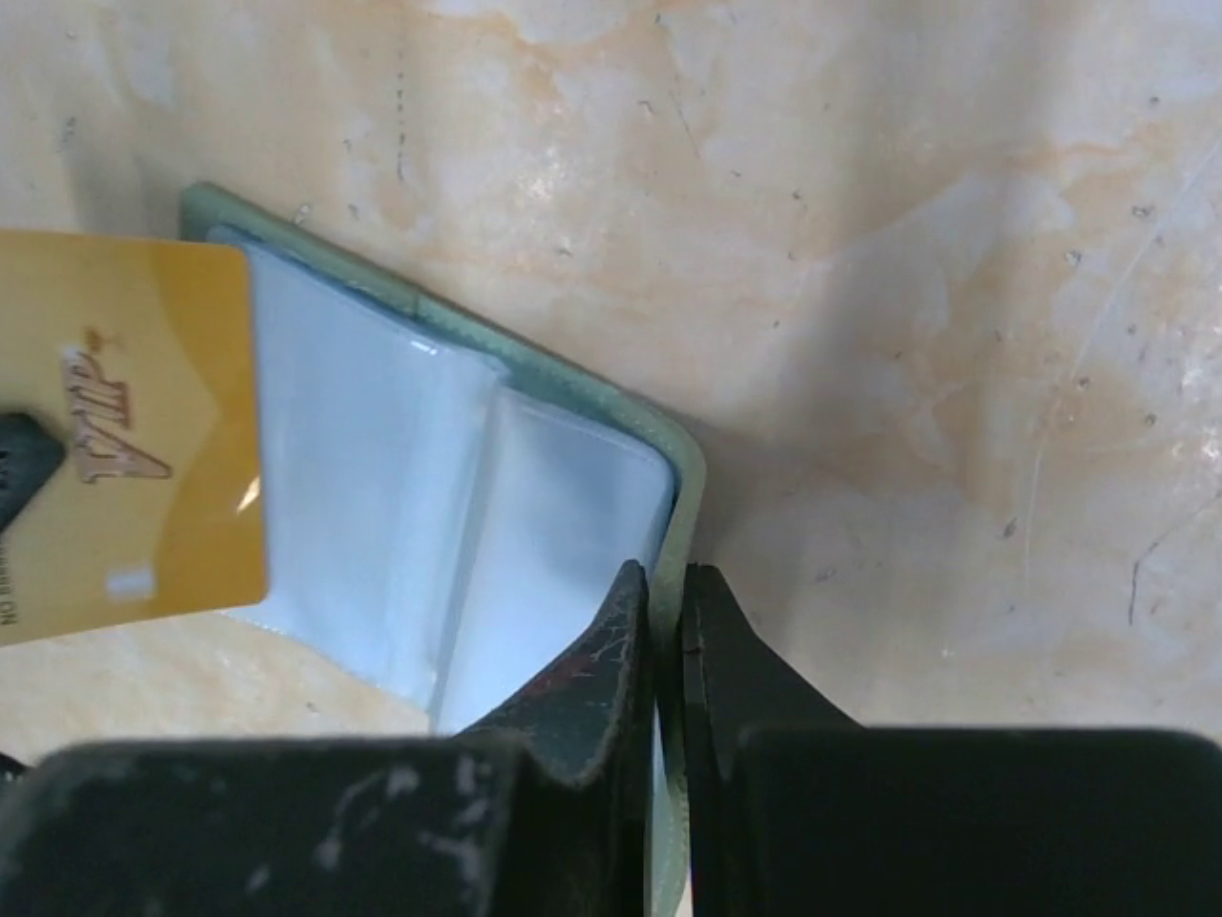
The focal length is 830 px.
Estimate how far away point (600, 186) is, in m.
0.136
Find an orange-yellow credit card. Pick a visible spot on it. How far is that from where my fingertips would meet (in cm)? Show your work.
Where the fingertips would meet: at (681, 577), depth: about 14.9 cm
Orange-yellow credit card: at (81, 329), depth: about 15.6 cm
Forward = object depth - fingertip depth = 15.6 - 14.9 = 0.7 cm
Right of the fingertips: about -11.5 cm
Down from the fingertips: about -4.6 cm
Total distance = sqrt(forward^2 + right^2 + down^2) = sqrt(0.7^2 + (-11.5)^2 + (-4.6)^2) = 12.4 cm
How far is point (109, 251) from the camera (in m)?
0.155
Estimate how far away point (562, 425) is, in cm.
15.3
